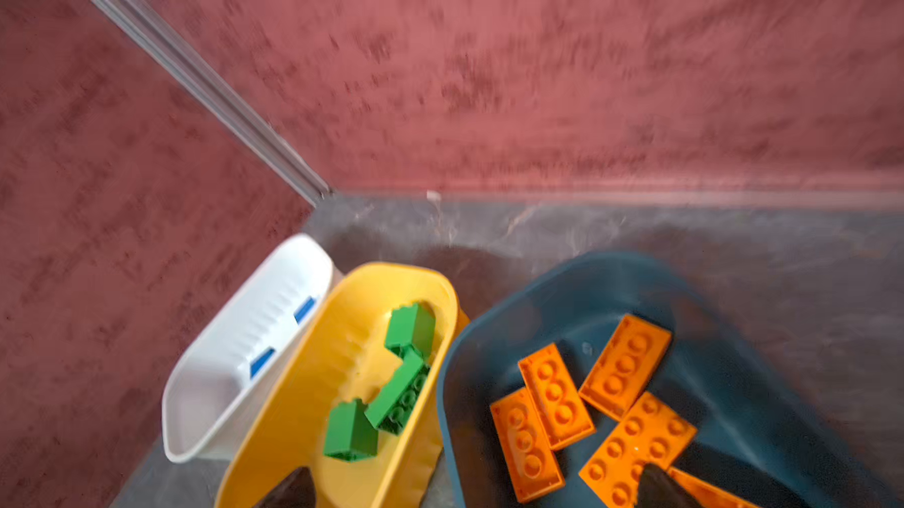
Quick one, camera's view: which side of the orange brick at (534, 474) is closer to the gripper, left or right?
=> Left.
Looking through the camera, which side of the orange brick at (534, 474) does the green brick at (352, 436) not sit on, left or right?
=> Right.
